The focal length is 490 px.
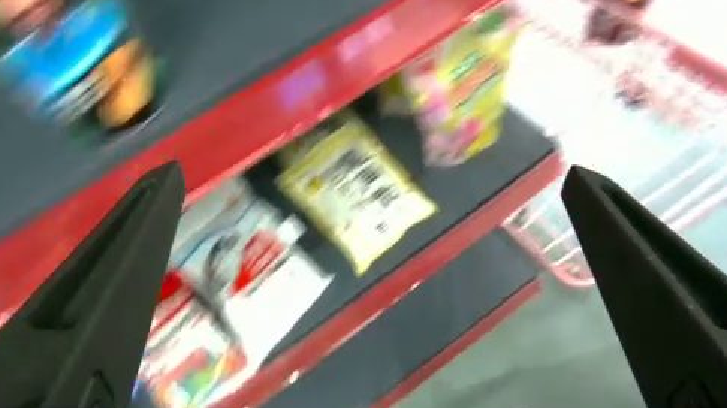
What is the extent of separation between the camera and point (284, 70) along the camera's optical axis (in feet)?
0.89

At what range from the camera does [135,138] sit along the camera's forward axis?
256 millimetres

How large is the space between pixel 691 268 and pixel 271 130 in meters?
0.23

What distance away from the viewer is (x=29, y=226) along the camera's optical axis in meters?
0.24

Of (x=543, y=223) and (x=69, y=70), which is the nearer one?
(x=69, y=70)

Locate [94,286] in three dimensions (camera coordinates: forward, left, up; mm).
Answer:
(84, 47, -15)

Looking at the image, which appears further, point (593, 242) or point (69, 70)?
point (69, 70)

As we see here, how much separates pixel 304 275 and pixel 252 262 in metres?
0.07

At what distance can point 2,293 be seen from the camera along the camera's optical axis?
0.25 meters

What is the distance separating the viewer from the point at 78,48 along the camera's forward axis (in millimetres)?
211

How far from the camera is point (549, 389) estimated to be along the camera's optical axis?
1018 mm

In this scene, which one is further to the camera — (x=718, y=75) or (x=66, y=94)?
(x=718, y=75)

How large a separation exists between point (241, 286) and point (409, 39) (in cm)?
41.5

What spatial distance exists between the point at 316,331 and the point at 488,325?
1.661 feet

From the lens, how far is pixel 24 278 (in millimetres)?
255

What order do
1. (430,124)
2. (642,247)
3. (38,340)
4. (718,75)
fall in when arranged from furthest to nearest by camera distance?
(430,124), (718,75), (642,247), (38,340)

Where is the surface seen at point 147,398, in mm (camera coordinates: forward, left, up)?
(594, 269, -242)

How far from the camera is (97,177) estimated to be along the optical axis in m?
0.25

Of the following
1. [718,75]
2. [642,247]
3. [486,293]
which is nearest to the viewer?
[642,247]

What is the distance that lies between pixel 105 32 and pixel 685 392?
0.790 feet

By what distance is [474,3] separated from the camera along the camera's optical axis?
1.035 ft

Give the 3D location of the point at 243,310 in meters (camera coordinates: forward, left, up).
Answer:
(0.607, 0.151, -0.134)

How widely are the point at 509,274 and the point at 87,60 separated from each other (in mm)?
935
